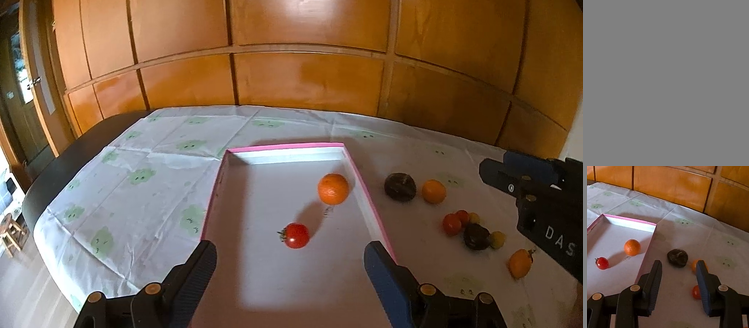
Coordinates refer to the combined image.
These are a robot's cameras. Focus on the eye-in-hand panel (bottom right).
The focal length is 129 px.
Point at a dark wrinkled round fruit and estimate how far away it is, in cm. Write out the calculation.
Pixel: (677, 255)
Edges: (667, 258), (688, 258)
Size in the image = 688 - 667 = 21 px
True size ~ 4.9 cm
Distance = focal length * true size / size in the image = 129 * 4.9 / 21 = 30.1 cm
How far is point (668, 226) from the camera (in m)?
0.399
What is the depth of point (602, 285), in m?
0.209
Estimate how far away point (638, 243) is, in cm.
27.7
